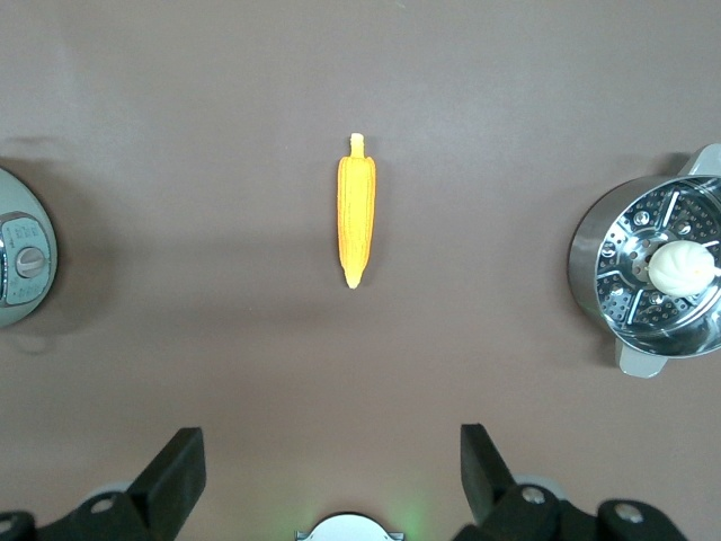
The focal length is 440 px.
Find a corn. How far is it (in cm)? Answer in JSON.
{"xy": [357, 215], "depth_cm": 57.6}
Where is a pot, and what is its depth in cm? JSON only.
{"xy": [17, 265], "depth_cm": 54.3}
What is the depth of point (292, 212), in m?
0.622
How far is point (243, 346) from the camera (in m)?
0.668
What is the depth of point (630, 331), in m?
0.627
